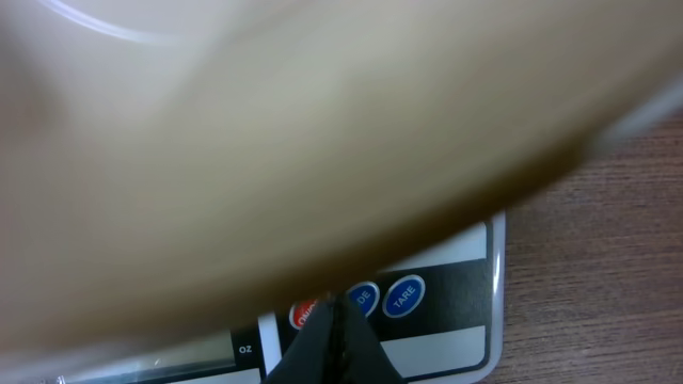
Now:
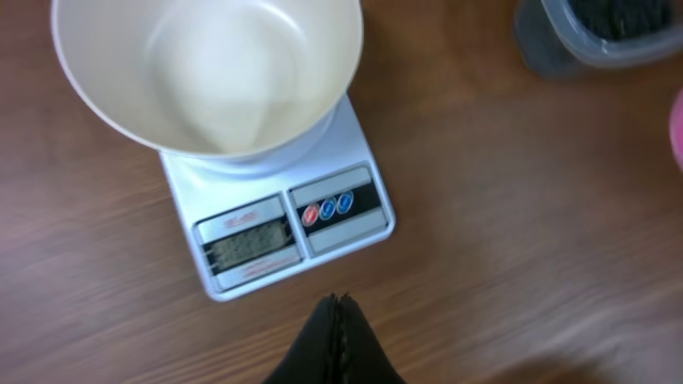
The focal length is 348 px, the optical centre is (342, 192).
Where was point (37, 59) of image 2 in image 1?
out of view
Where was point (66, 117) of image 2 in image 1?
out of view
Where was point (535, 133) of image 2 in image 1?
out of view
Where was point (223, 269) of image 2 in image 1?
out of view
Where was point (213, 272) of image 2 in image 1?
out of view
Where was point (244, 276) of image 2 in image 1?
out of view
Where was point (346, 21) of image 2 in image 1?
out of view
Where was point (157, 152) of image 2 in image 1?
out of view
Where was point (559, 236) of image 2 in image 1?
out of view
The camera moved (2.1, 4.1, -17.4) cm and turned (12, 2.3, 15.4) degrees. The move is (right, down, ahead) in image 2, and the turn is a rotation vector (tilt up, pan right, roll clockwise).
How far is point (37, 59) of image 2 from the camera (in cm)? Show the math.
Match in image 1: out of view, so can't triangulate
Estimated depth ≈ 28.0 cm
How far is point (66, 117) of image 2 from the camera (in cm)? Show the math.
Match in image 1: out of view, so can't triangulate
Estimated depth ≈ 27.5 cm
